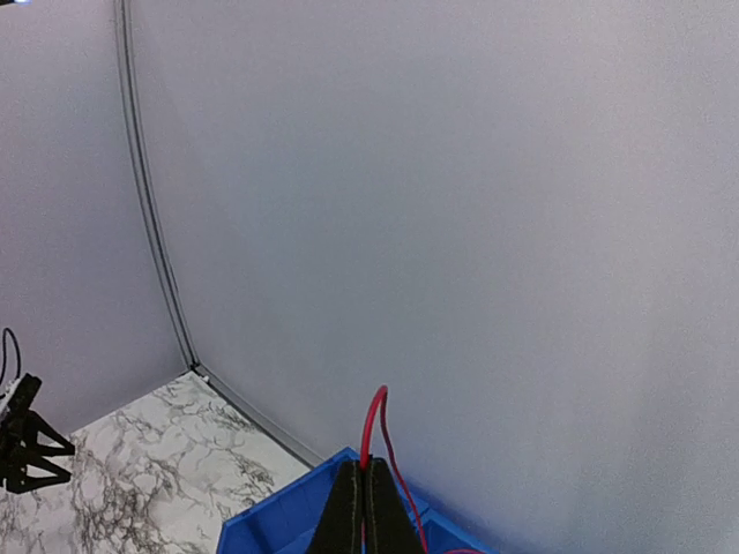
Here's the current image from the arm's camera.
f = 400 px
camera-to-point (64, 161) distance: 653 mm
farther object (point (581, 178) | point (44, 120)): point (44, 120)
depth to point (326, 65): 344 mm
camera-to-point (249, 61) distance: 420 mm
point (284, 81) camera range: 392 mm
point (558, 106) distance to camera: 223 mm
